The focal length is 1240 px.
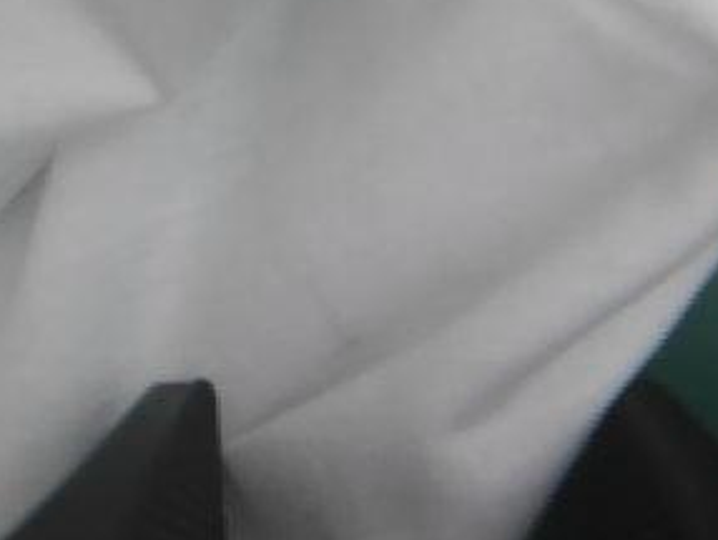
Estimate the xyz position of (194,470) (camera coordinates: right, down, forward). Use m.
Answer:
(-0.014, 0.017, 0.108)

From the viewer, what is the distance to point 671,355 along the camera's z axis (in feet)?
0.419

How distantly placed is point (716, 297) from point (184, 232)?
5.5 centimetres

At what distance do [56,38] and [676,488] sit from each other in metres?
0.072

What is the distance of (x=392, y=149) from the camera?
0.124 metres

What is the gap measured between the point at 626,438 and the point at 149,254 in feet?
0.170

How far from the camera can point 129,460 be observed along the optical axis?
10.3cm

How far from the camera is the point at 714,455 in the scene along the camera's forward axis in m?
0.103

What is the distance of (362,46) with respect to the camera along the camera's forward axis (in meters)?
0.126

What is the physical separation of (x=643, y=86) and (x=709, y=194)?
0.038ft

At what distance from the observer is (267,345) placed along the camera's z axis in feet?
0.418

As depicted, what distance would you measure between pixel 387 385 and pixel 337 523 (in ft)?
0.047

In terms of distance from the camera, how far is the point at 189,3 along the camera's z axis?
4.92 inches

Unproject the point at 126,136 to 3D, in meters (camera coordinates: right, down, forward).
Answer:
(-0.024, -0.014, 0.130)

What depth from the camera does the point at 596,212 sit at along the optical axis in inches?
4.54

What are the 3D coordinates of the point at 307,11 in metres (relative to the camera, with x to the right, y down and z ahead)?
(-0.005, -0.027, 0.128)

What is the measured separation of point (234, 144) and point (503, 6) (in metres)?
0.032

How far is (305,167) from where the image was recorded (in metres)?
0.127
